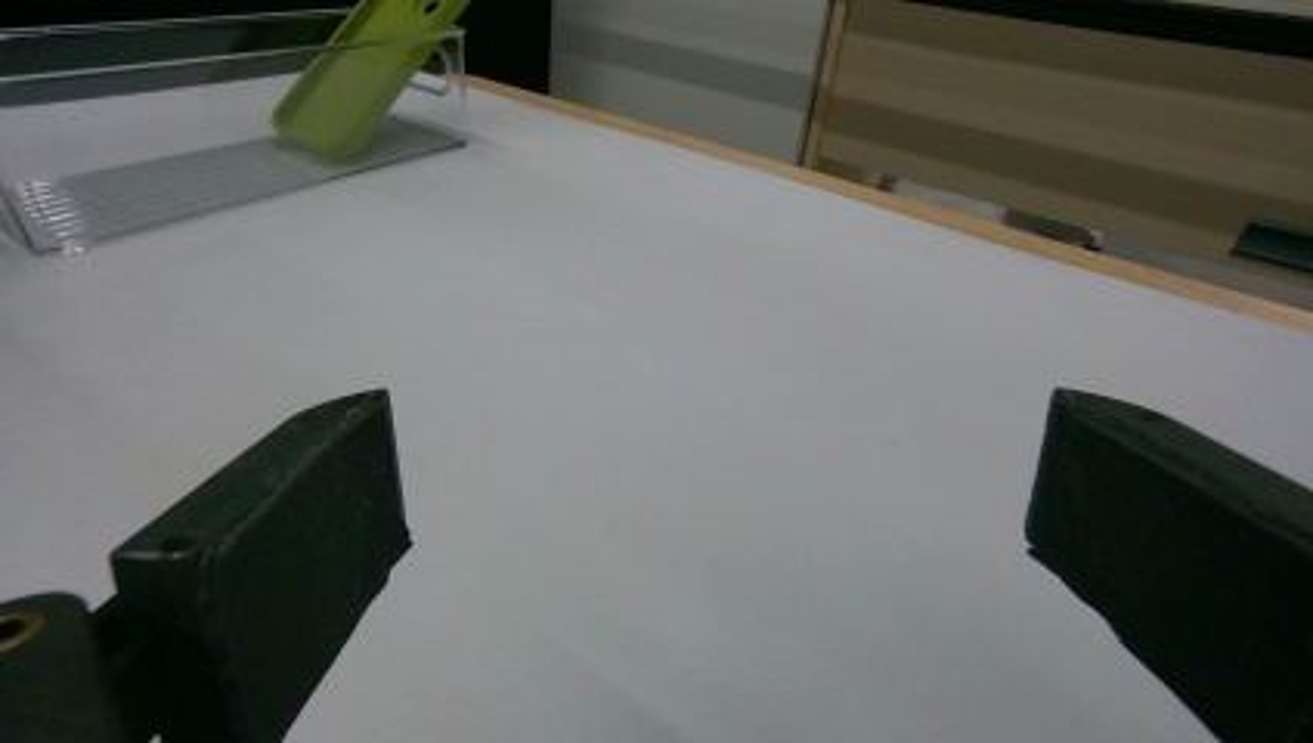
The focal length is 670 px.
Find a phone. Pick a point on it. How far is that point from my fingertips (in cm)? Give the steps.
Where the fingertips would meet: at (708, 422), depth ≈ 11.2 cm
Phone: at (363, 72), depth ≈ 39.3 cm
Ahead = object depth - fingertip depth = 39.3 - 11.2 = 28.1 cm
Right of the fingertips ≈ -17.9 cm
Down from the fingertips ≈ -18.5 cm
Distance = sqrt(ahead^2 + right^2 + down^2) = sqrt(28.1^2 + (-17.9)^2 + (-18.5)^2) = 38.1 cm
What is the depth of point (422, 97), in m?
0.440
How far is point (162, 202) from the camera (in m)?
0.344
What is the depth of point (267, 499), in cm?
6.6
